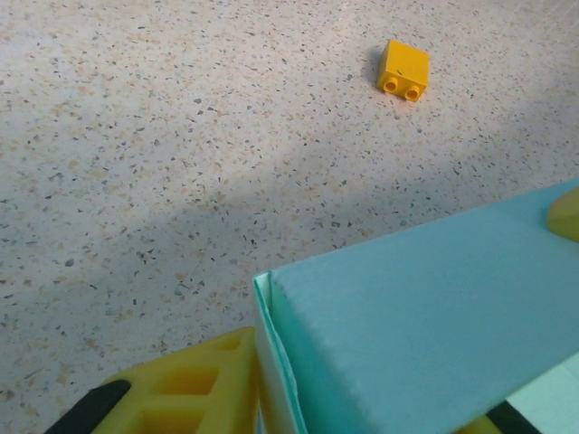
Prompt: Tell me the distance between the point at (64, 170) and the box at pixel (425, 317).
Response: 6.6 inches

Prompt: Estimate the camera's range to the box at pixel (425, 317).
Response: 2.4 inches

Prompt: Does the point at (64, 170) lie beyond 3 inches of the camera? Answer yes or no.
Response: yes

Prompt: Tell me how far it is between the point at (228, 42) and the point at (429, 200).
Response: 6.5 inches

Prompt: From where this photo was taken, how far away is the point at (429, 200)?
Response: 8.2 inches

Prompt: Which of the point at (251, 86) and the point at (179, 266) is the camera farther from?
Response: the point at (251, 86)

